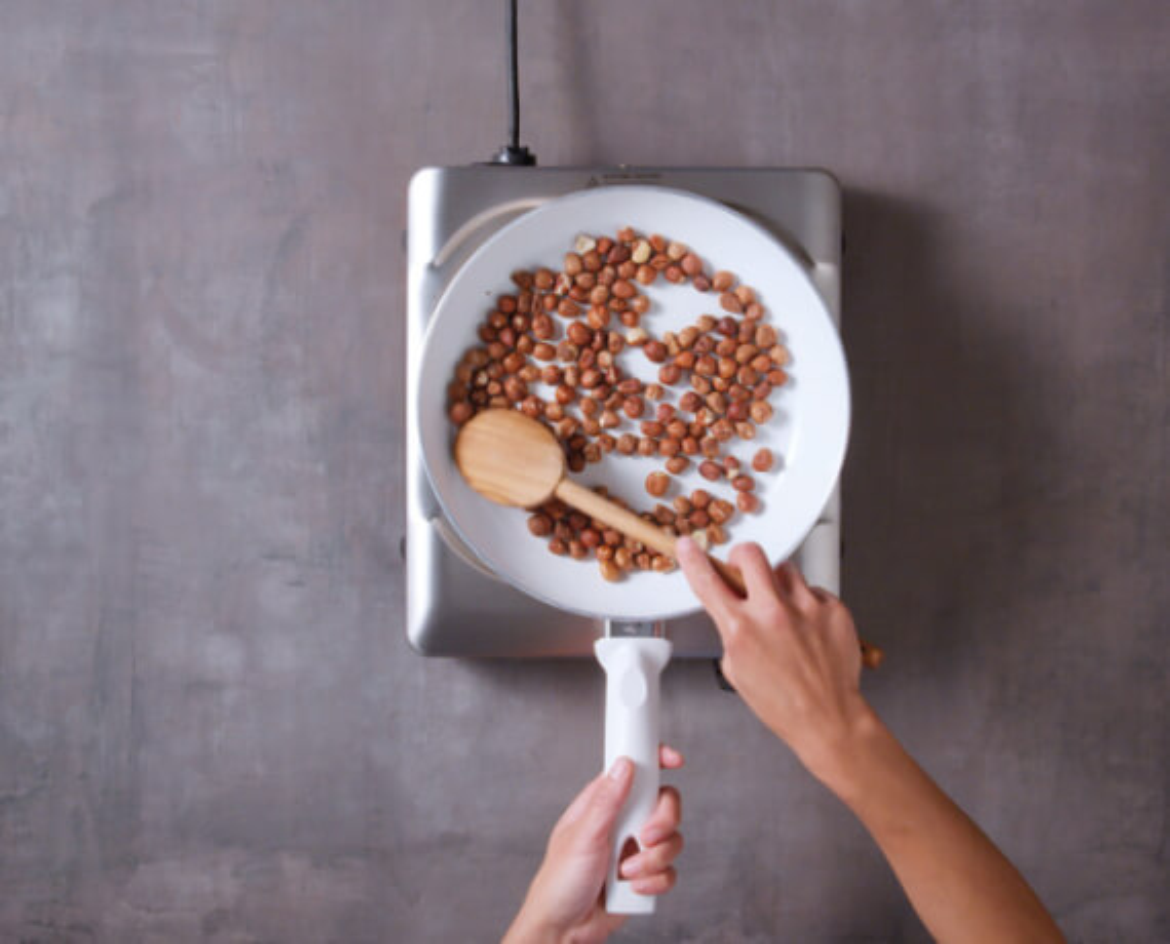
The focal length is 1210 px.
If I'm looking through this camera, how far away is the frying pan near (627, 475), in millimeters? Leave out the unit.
725

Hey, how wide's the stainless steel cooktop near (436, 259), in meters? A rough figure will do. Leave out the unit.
0.29

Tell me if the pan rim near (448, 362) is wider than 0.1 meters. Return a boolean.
true

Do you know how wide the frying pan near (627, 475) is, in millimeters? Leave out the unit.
247

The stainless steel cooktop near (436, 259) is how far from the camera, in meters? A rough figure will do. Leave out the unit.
0.73

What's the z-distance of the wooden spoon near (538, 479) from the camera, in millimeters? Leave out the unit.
698

